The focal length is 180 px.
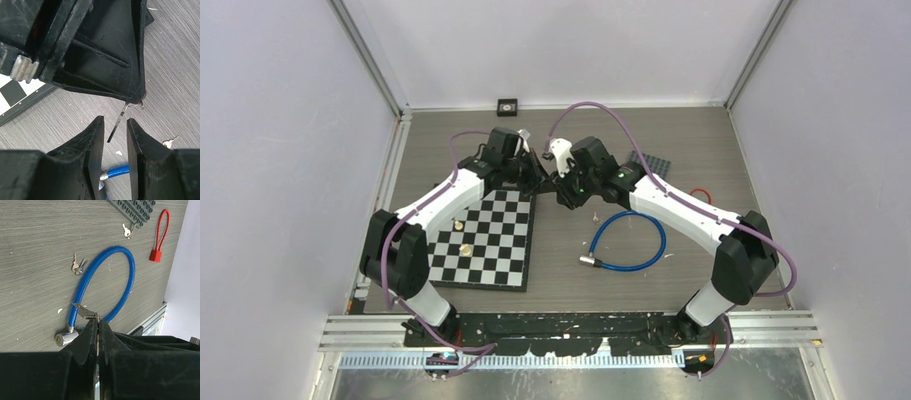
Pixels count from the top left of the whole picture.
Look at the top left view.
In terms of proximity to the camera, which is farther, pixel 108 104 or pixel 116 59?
pixel 108 104

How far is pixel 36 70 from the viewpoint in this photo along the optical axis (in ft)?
0.261

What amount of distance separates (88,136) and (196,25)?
26.8 centimetres

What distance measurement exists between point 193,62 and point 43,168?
293 mm

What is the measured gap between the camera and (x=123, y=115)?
11.69 inches

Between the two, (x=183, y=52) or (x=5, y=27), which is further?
(x=183, y=52)

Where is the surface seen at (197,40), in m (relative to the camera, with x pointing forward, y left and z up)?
(0.269, -0.155, 0.093)

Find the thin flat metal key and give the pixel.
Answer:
(118,123)

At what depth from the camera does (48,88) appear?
29.4cm

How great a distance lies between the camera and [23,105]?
30.4 centimetres

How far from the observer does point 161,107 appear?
0.942ft

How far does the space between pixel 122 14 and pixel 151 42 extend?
203mm

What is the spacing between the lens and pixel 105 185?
12.34 inches

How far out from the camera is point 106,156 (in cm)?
30.9

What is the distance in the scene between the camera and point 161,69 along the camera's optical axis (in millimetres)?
282

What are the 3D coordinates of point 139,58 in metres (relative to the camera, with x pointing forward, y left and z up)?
(0.115, -0.026, 0.027)

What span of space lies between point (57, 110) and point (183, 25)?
0.250 m

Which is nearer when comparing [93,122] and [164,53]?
[93,122]
